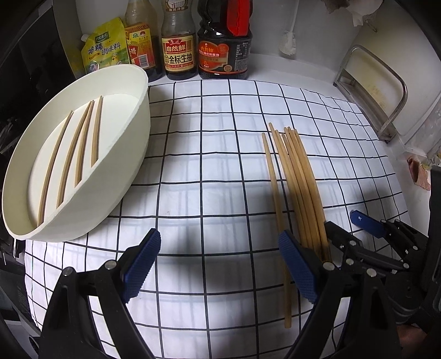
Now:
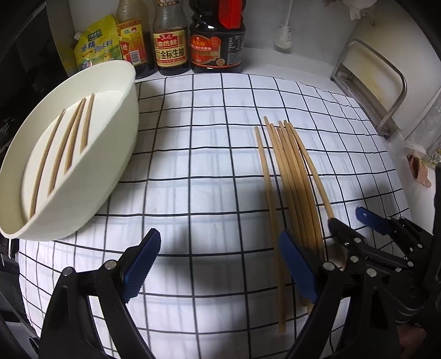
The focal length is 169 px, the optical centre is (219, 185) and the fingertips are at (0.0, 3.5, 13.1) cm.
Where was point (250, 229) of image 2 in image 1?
[259, 230]
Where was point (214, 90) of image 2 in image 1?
[222, 96]
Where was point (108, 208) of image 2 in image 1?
[120, 210]
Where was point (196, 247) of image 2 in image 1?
[208, 247]
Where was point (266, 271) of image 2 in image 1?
[273, 269]
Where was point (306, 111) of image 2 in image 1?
[310, 118]
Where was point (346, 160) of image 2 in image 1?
[347, 165]
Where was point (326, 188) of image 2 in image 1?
[328, 192]
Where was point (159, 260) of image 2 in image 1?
[172, 260]
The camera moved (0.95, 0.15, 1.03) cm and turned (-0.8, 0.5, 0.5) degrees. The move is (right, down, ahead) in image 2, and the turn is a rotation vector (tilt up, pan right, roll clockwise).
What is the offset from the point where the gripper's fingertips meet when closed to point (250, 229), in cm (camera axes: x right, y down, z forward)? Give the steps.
Match in image 1: (259, 230)
Lens distortion: small
With the camera's turn undone = (259, 230) rotated by (0.8, -0.5, -0.5) degrees = (258, 227)
Disparity in x = 258 − 250 = 8 px, too small to triangulate
Depth ≈ 15.5 cm
Right of the camera ≈ 2.9 cm
Down from the camera ≈ 4.2 cm
From the fingertips = (right, down, depth) − fingertips = (2.9, 4.2, 15.5) − (0.0, 3.5, 13.1) = (2.9, 0.7, 2.4) cm
Is that point where the fingertips would close? no
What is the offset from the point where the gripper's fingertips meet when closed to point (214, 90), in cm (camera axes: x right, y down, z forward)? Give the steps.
Match in image 1: (222, 96)
Lens distortion: too large to triangulate
Depth ≈ 23.5 cm
Right of the camera ≈ -0.8 cm
Down from the camera ≈ -14.8 cm
From the fingertips = (right, down, depth) − fingertips = (-0.8, -14.8, 23.5) − (0.0, 3.5, 13.1) = (-0.8, -18.3, 10.4) cm
Is that point where the fingertips would close? no
